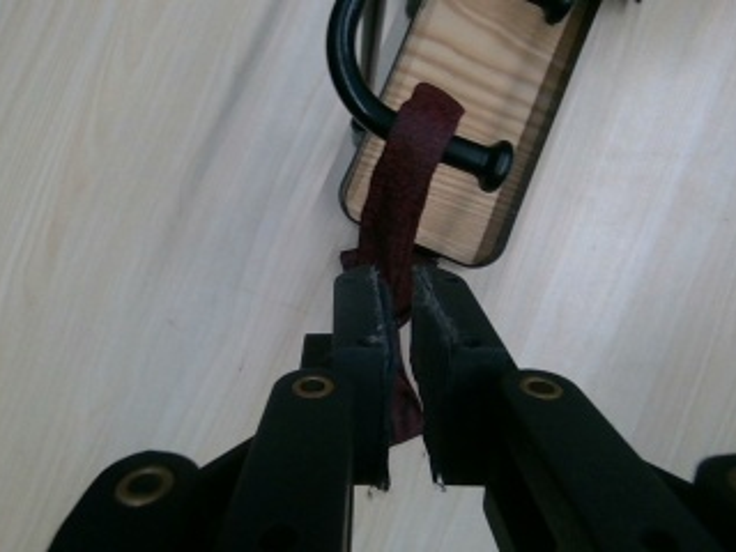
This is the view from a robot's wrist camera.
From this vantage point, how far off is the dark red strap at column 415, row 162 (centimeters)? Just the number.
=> 10.3
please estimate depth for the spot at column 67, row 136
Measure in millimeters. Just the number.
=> 315
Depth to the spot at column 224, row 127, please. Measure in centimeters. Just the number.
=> 31.4
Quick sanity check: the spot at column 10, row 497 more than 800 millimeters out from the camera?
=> nope
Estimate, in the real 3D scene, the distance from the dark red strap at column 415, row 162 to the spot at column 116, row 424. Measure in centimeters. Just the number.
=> 29.1
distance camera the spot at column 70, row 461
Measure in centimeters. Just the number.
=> 30.9
